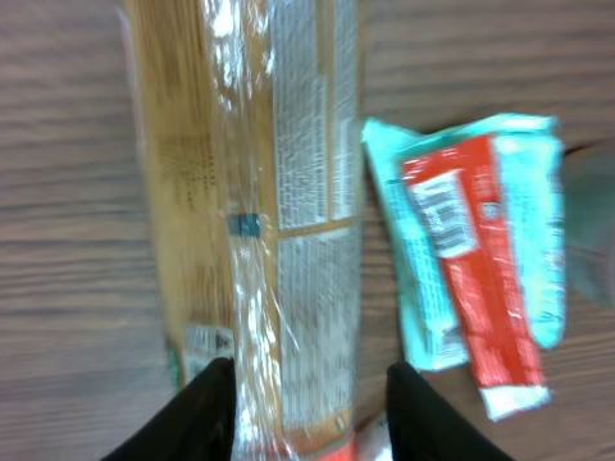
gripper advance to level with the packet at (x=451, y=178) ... 73 millimeters
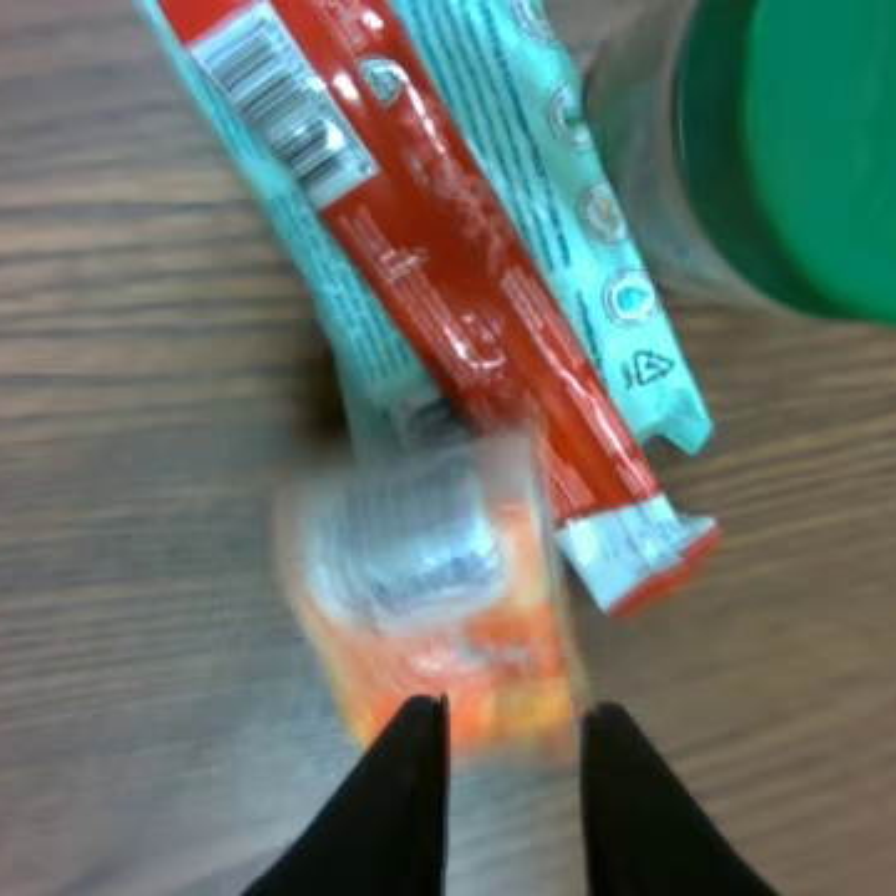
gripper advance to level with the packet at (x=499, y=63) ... 88 millimeters
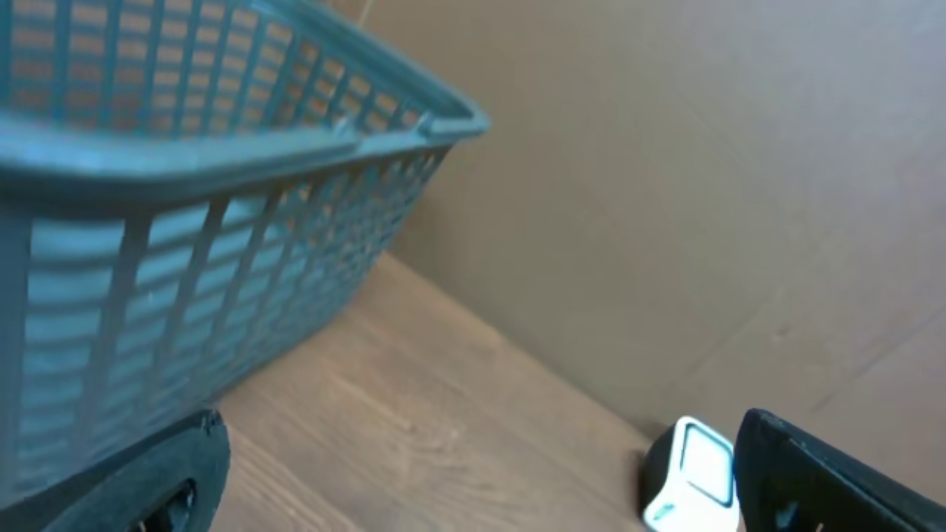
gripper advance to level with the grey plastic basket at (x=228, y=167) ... 95 millimeters
